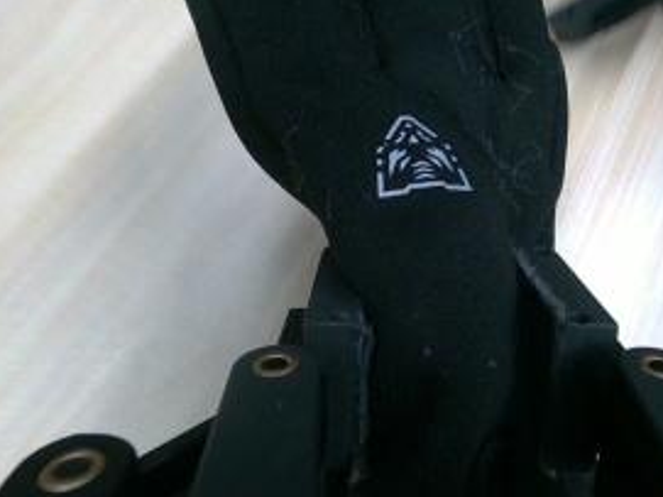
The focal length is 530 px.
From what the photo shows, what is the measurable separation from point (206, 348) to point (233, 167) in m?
0.070

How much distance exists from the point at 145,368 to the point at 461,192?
14.3cm

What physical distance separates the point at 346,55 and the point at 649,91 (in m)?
0.204

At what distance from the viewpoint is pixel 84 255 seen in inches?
7.87

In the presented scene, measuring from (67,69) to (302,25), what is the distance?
16.6cm

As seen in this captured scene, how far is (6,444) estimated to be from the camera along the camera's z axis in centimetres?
18.1

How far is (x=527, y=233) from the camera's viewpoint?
0.106 m

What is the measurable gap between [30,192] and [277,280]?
0.096 metres

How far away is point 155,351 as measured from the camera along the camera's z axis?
7.51 inches

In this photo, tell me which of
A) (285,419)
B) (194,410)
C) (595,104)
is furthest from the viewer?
(595,104)

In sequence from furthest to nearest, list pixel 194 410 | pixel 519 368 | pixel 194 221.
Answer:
pixel 194 221, pixel 194 410, pixel 519 368

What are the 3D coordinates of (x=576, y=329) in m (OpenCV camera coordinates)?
(0.036, 0.012, 0.074)

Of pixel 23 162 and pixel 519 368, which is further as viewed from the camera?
pixel 23 162

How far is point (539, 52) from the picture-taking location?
10.9 centimetres

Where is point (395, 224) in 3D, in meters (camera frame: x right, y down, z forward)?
(0.010, -0.004, 0.084)

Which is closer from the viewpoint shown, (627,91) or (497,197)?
(497,197)

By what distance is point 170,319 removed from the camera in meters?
0.194

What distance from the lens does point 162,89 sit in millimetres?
223

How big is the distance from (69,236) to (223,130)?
6.8cm

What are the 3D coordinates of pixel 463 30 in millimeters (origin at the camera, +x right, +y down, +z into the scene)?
(26, -42, 101)

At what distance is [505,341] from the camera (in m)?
0.082

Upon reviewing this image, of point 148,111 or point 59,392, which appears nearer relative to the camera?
point 59,392

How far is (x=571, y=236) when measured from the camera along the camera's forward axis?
0.685 ft
